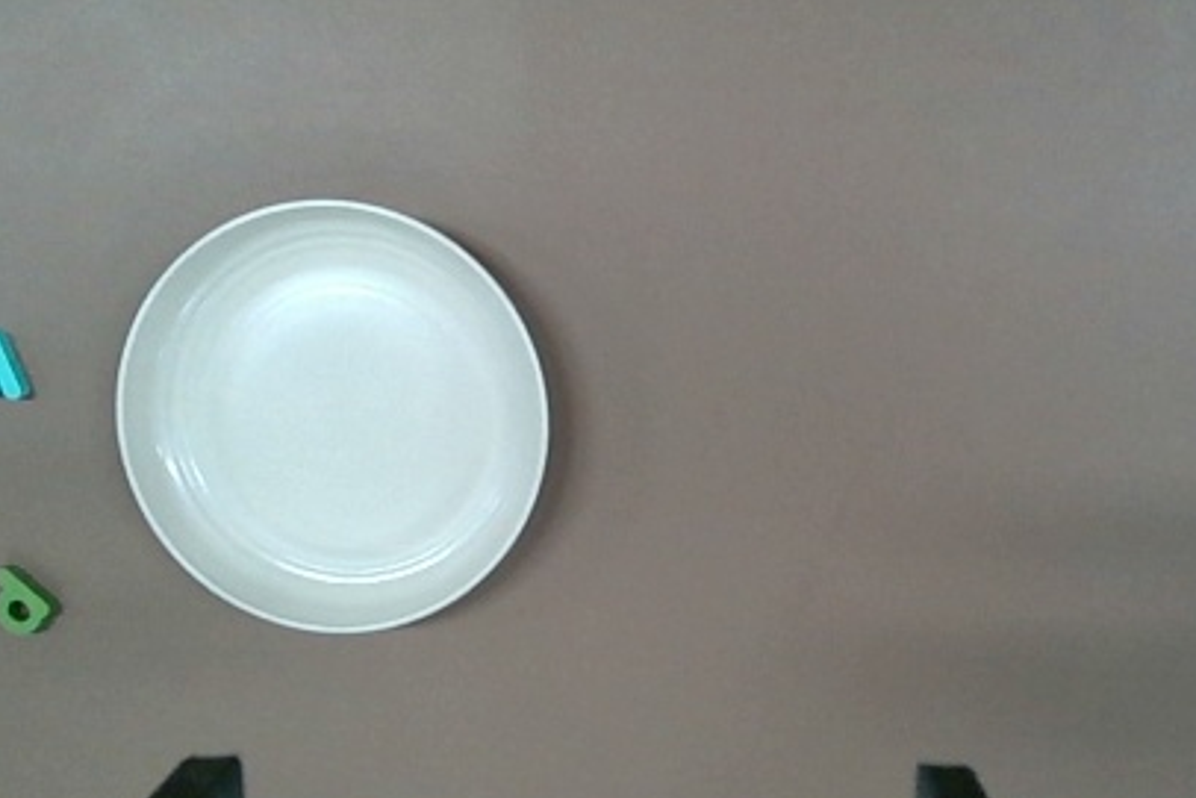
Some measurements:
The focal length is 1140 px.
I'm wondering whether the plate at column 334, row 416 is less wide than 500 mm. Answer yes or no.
Yes.
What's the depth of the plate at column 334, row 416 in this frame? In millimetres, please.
The depth is 535 mm.
